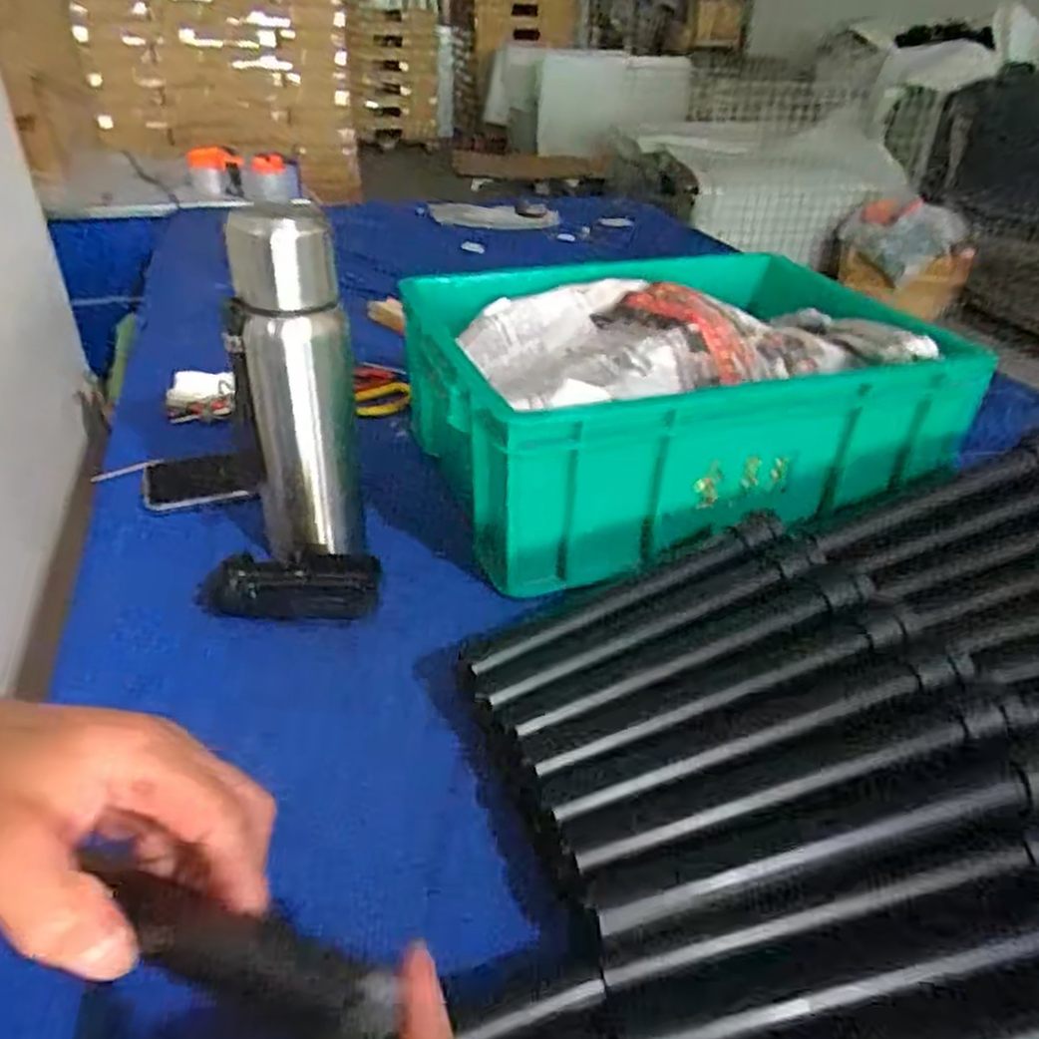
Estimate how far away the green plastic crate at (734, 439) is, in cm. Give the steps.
Opposite edges: (410, 425), (995, 372)
Physical size ≈ 51.0 cm
Apparent size = √((995 - 410)² + (425 - 372)²) = 587 px
Focal length ≈ 750 px
Depth = focal length · physical size / apparent size = 750 · 51.0 / 587 = 65.2 cm
